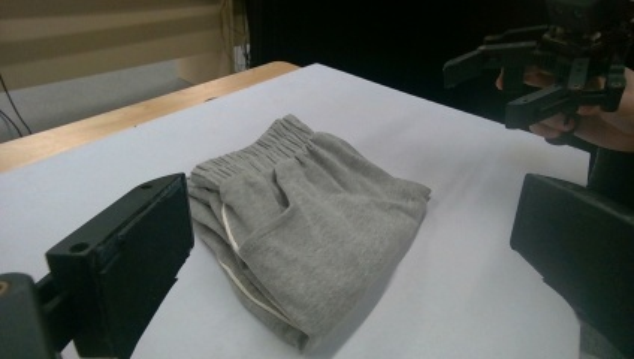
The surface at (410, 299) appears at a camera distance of 25.5 cm.
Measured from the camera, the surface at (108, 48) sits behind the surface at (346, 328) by 120.2 cm.
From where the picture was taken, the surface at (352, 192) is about 32.4 cm away.
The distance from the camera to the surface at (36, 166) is 33.9 cm.
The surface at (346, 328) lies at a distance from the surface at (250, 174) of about 14.1 cm.
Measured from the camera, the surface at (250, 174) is 27.3 cm away.
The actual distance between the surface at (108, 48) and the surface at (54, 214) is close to 147.3 cm.
